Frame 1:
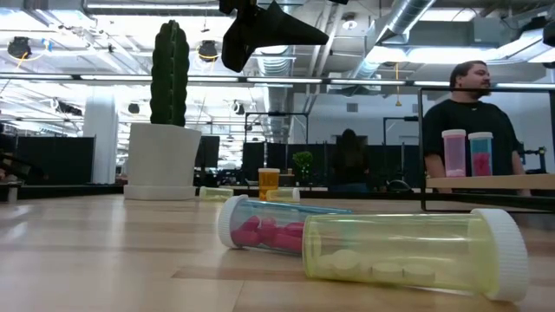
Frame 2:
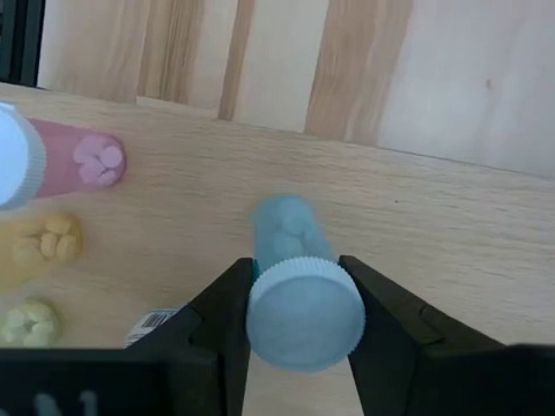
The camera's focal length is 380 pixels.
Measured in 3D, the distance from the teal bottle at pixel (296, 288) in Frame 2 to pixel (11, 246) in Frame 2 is 10 centimeters.
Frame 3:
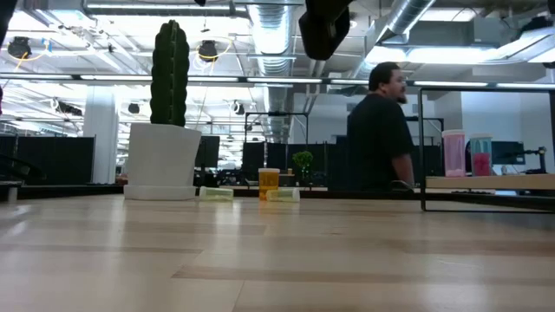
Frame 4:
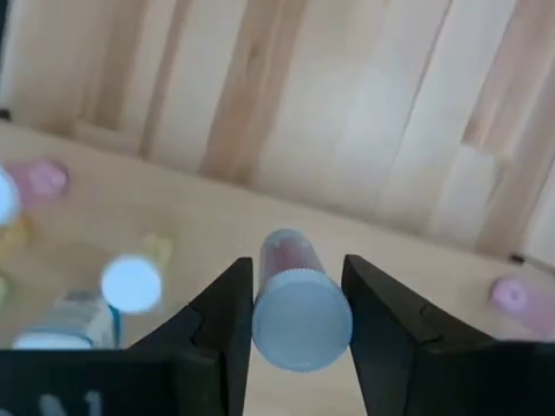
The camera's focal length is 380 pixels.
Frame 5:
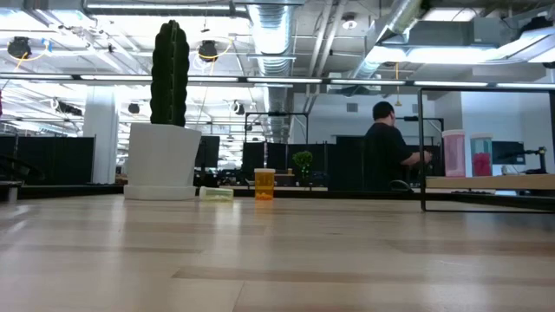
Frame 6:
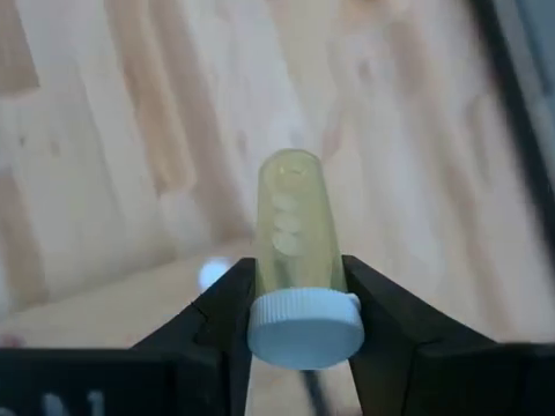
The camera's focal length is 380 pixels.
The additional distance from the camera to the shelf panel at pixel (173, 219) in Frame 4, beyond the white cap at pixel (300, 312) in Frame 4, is 13 centimeters.
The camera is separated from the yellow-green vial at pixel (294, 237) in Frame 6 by 10 centimeters.
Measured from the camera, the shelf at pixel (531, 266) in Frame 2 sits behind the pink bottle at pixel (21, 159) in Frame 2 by 6 centimeters.
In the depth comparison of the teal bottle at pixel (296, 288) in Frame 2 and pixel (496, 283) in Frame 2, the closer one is the teal bottle at pixel (296, 288) in Frame 2.
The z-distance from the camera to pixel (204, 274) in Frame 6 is 35 centimeters.
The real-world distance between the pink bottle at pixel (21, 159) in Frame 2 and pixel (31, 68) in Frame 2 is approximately 13 centimeters.
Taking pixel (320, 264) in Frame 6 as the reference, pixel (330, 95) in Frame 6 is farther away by 33 centimeters.
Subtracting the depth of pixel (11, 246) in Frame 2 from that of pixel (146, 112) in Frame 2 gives 3 centimeters.
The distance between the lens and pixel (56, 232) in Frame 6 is 37 centimeters.
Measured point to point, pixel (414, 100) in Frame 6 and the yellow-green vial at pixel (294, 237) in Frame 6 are 39 centimeters apart.
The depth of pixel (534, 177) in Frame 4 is 31 centimeters.
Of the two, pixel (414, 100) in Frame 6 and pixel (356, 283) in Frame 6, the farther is pixel (414, 100) in Frame 6.
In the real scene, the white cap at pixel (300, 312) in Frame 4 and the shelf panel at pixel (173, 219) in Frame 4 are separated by 15 centimeters, point to point.
